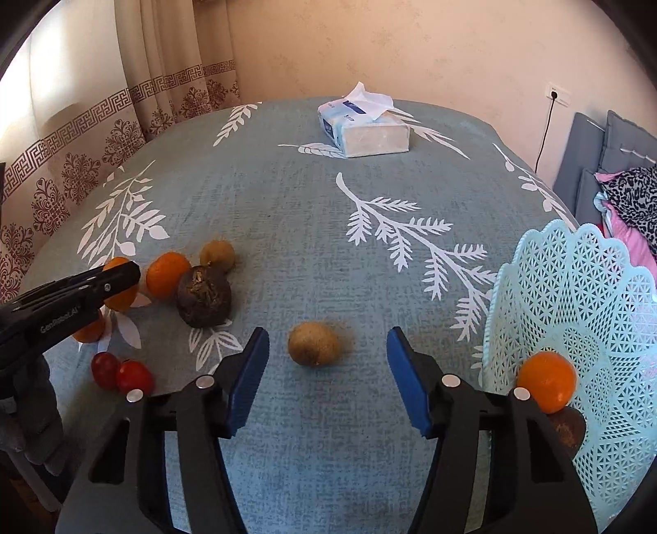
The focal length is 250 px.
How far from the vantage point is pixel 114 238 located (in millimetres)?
230

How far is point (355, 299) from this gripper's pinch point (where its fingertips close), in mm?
44

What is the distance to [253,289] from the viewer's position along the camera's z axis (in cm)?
17.5

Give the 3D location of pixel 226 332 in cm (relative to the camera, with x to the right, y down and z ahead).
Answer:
(-6.5, 4.1, 15.3)

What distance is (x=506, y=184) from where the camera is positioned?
247 millimetres

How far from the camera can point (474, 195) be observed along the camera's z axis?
23.4 cm

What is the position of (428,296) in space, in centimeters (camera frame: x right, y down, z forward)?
(7.0, 1.8, 16.2)

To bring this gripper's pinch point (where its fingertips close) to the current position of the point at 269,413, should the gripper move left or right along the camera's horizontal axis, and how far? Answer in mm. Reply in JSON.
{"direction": "left", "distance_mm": 32}

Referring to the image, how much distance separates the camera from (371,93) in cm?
28.1

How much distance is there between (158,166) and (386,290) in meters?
0.418

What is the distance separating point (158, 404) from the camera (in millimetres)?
64

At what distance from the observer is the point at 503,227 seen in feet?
0.660

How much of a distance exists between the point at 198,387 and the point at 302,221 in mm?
170

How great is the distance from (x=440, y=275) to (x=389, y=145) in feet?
0.642

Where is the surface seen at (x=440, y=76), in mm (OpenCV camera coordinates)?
(477, -804, 739)

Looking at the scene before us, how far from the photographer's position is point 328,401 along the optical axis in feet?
0.403

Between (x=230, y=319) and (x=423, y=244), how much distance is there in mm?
157

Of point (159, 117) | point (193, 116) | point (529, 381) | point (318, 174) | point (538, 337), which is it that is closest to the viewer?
point (529, 381)

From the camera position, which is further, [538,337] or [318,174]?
[318,174]

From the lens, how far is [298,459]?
10.1 centimetres

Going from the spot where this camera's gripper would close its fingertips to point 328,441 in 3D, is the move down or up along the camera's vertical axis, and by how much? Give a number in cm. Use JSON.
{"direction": "down", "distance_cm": 5.1}

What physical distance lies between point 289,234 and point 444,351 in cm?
14.7

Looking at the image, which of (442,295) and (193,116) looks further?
(193,116)

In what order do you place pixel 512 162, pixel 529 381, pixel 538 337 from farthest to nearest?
pixel 512 162, pixel 538 337, pixel 529 381

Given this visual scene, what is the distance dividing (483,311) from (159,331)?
0.764 feet

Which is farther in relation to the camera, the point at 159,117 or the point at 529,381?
the point at 159,117

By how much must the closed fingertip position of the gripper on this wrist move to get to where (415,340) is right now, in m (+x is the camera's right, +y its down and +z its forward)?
(0.053, 0.006, 0.013)
